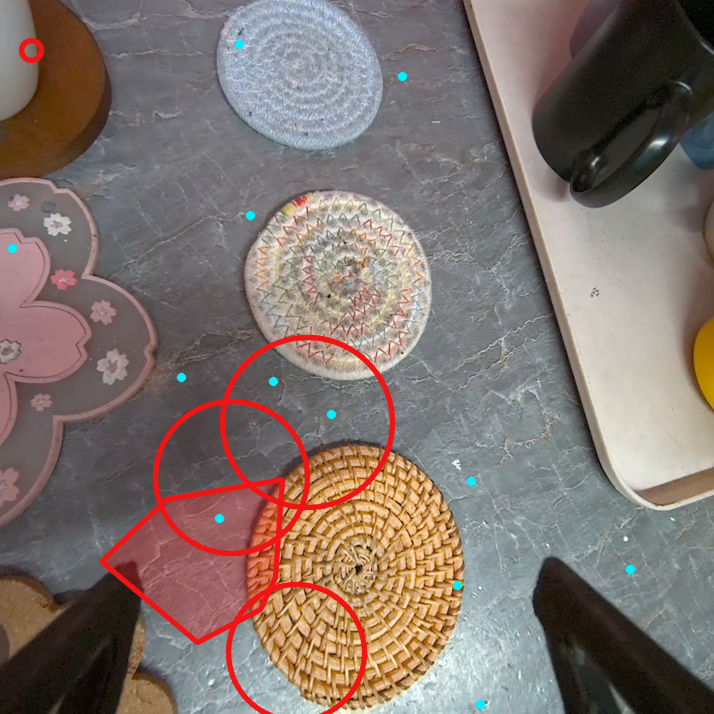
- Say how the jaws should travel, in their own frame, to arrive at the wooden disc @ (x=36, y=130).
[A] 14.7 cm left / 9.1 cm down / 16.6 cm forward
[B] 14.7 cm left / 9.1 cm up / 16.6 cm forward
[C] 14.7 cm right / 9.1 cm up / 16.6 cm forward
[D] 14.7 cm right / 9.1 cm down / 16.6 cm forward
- [B] 14.7 cm left / 9.1 cm up / 16.6 cm forward
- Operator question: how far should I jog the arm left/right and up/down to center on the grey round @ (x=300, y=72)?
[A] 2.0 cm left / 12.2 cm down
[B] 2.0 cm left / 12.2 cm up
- [B] 2.0 cm left / 12.2 cm up
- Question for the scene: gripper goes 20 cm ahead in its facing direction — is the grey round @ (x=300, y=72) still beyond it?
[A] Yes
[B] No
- [A] Yes
